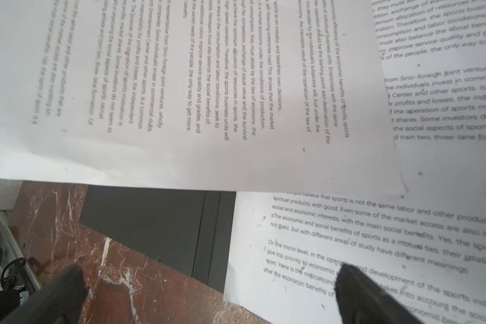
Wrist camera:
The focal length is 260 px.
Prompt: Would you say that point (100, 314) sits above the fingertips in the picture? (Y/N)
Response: N.

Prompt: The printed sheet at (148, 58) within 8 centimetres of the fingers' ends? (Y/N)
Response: N.

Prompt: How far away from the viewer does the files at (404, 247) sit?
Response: 15.5 centimetres.

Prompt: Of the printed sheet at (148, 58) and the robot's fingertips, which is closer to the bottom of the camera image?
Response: The robot's fingertips.

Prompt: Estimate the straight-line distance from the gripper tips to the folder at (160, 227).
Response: 20.3 centimetres.

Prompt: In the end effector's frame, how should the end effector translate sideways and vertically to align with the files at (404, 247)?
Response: 12.1 centimetres to the right and 4.2 centimetres down.

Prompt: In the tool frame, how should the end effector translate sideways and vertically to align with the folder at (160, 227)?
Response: 4.9 centimetres to the left and 13.1 centimetres down.

